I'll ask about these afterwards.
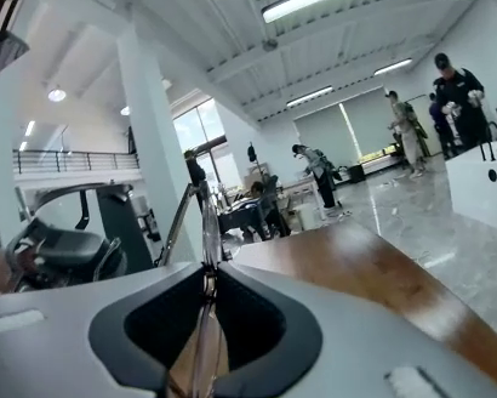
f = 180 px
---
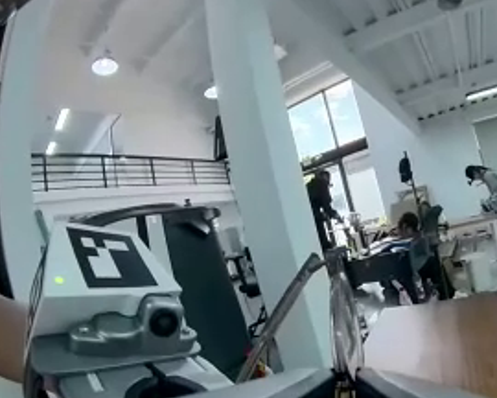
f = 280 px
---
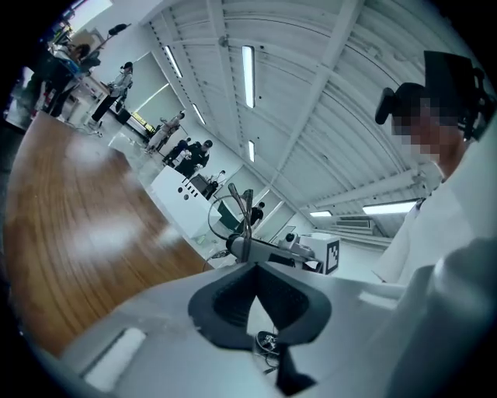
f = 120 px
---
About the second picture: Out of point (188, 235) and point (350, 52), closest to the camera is point (188, 235).
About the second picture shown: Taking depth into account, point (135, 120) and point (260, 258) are 665 centimeters apart.
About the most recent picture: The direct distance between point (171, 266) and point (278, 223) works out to 465 centimeters.
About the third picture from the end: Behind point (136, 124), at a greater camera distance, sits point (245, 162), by 456 centimeters.
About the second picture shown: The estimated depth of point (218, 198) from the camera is 839 centimeters.
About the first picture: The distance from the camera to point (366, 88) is 408 centimeters.
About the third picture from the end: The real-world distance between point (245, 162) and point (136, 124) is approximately 465 centimeters.
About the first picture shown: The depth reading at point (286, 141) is 515 centimeters.
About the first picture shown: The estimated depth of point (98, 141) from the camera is 529 centimeters.
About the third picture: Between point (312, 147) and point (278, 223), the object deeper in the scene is point (278, 223).
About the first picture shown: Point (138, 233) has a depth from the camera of 116 centimeters.
